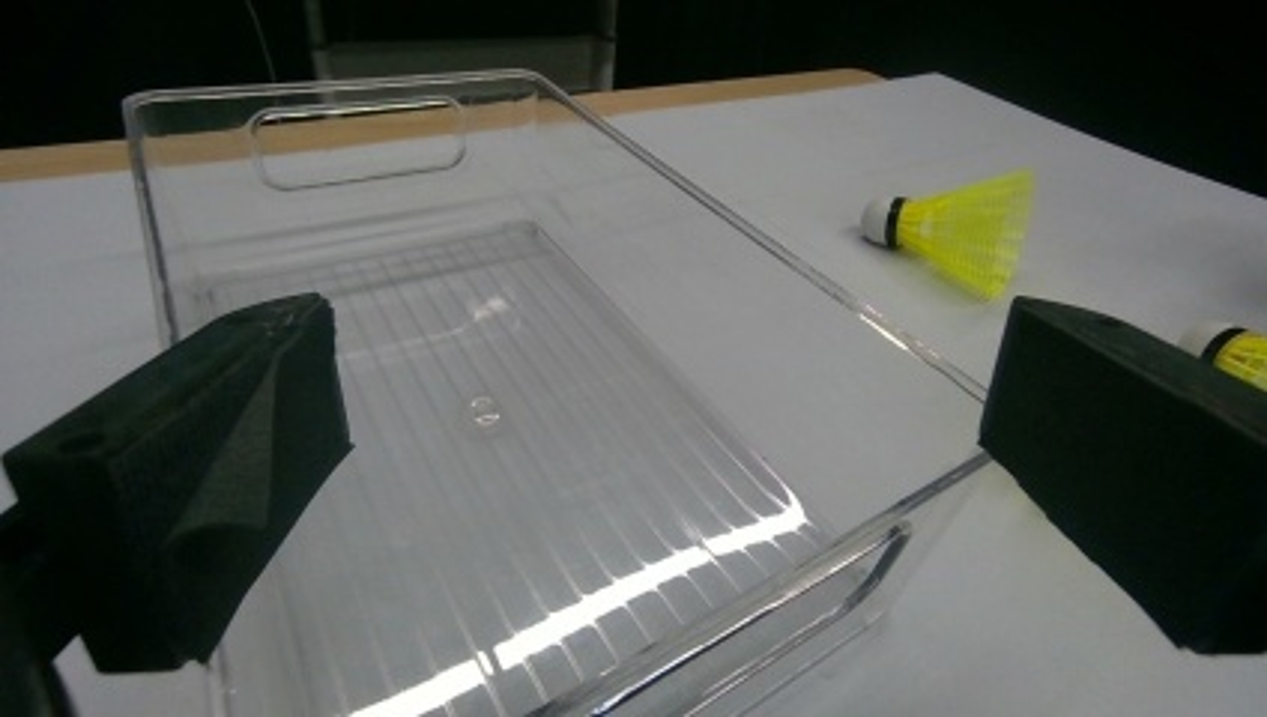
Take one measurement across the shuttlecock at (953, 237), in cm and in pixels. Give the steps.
Physical size ≈ 4.9 cm
Opposite edges: (945, 192), (963, 285)
Size in the image = √((963 - 945)² + (285 - 192)²) = 95 px
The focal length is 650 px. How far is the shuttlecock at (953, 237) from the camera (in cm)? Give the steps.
Depth = focal length × physical size / size in the image = 650 × 4.9 / 95 = 33.5 cm
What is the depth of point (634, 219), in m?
0.253
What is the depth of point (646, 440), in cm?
23.2
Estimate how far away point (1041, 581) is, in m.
0.205
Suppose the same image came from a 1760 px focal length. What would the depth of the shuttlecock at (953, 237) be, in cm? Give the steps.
Depth = focal length × physical size / size in the image = 1760 × 4.9 / 95 = 90.8 cm
